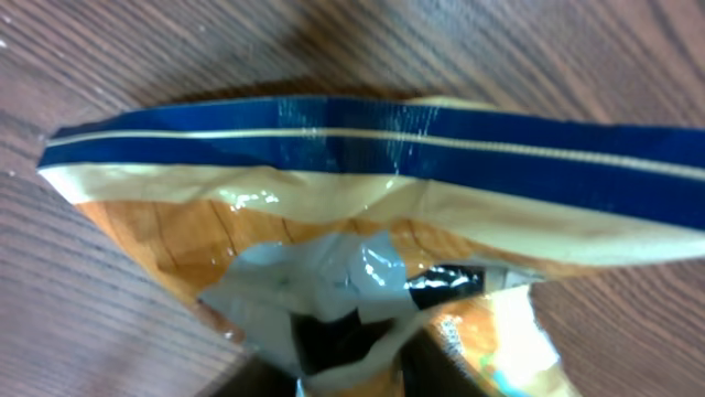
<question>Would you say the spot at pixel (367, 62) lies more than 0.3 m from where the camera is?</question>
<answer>No</answer>
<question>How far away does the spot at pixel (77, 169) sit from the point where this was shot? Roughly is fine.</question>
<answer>0.11 m</answer>
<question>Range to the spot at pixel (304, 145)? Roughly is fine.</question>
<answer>0.11 m</answer>
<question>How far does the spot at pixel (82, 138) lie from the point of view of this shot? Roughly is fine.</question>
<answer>0.11 m</answer>
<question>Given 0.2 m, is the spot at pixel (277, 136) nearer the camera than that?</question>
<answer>Yes</answer>
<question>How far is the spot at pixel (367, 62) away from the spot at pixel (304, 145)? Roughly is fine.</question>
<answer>0.03 m</answer>
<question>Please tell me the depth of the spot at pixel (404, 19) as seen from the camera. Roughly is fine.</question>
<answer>0.10 m</answer>
